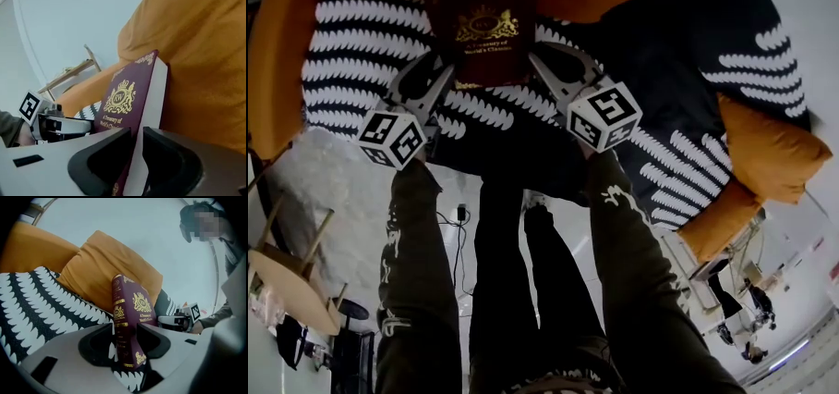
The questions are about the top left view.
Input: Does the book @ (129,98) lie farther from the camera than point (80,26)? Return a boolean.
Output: False
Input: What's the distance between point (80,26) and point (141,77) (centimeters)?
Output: 126.6 cm
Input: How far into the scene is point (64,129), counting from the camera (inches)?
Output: 8.3 in
